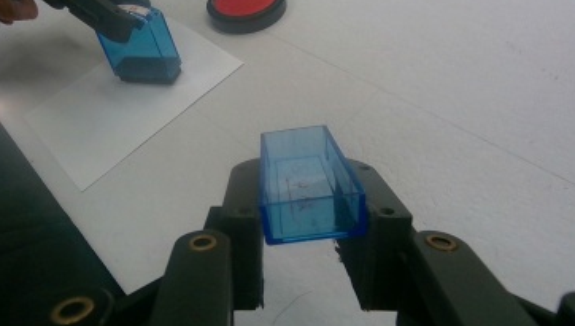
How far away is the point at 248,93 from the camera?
9.78 inches

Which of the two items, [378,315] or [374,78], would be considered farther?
[374,78]

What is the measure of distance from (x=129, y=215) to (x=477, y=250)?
192mm

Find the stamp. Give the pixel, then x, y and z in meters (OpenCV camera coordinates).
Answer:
(142, 53), at (-0.104, -0.079, 0.242)

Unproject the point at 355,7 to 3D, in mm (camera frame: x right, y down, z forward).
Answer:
(55, -129, 289)

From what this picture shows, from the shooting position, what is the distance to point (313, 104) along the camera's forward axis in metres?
0.236

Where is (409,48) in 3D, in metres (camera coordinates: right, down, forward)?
(0.088, -0.083, 0.256)

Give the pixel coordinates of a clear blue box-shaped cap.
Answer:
(308, 186)

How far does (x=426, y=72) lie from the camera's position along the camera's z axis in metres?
0.241

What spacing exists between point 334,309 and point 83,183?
0.577 ft

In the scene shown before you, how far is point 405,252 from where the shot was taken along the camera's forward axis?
0.077m

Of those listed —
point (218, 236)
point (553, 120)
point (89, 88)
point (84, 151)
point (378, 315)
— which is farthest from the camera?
point (89, 88)

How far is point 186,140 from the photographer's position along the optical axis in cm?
23.1

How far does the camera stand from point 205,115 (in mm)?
241

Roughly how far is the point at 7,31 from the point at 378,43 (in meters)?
0.359

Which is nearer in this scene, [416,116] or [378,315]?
[378,315]

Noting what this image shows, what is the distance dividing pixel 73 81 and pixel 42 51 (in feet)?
0.215

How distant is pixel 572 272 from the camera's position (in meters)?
0.164

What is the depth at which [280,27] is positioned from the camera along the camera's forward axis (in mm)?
285
